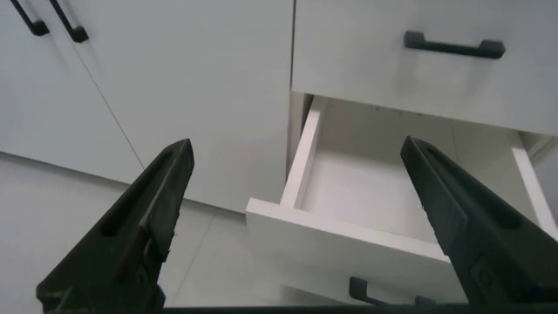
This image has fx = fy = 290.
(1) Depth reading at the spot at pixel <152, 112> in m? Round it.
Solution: 0.55
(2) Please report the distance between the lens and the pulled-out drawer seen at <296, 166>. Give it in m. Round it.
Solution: 0.39
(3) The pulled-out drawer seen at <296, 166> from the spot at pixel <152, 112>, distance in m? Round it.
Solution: 0.33
